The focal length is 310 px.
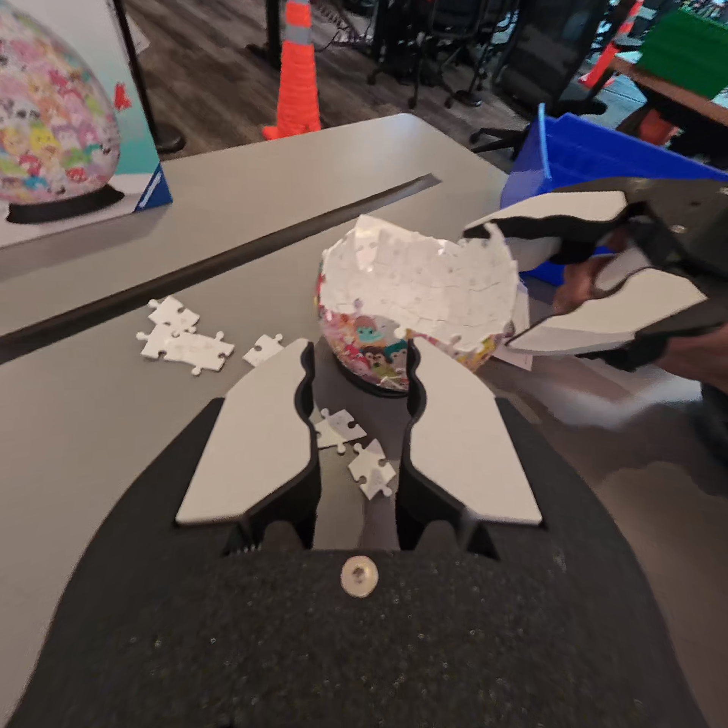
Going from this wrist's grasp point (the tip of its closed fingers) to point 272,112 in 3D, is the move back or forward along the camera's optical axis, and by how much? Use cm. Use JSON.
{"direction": "forward", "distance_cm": 168.4}

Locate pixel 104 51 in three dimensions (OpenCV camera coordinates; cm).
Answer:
(-17.8, -21.4, 20.9)

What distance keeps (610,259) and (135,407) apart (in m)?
0.335

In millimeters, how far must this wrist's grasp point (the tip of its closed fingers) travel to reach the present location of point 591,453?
235

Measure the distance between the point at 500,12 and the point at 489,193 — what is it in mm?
2987

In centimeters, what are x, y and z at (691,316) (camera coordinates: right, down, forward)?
(15.6, -2.3, 14.5)

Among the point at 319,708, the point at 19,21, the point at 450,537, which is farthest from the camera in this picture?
the point at 19,21

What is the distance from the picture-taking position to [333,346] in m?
0.180

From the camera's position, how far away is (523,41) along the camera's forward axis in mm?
1611

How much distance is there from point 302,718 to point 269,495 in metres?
0.034

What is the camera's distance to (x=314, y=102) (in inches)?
58.98

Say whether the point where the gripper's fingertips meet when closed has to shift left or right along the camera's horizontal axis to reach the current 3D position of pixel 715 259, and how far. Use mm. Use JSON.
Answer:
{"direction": "right", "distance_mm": 177}

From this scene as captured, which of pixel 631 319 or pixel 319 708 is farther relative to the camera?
pixel 631 319

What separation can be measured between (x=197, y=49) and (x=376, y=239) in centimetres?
302.4

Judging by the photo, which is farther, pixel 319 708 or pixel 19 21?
pixel 19 21

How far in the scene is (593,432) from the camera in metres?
0.265

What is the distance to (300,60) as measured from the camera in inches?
53.31

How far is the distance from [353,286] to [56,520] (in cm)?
20.2

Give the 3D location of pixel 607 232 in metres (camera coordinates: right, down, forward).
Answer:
(0.150, -0.081, 0.189)

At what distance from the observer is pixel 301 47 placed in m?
1.323

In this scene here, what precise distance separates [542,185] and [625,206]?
4.90 inches

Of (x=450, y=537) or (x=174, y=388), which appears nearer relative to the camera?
(x=450, y=537)

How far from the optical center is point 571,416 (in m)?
0.269

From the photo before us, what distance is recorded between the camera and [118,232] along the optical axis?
27.5 cm

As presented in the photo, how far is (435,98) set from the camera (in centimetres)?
248.8

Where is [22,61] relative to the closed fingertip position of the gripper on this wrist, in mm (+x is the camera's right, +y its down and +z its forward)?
(-210, -178, 46)

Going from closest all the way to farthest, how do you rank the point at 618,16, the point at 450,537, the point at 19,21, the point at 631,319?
the point at 450,537
the point at 631,319
the point at 19,21
the point at 618,16
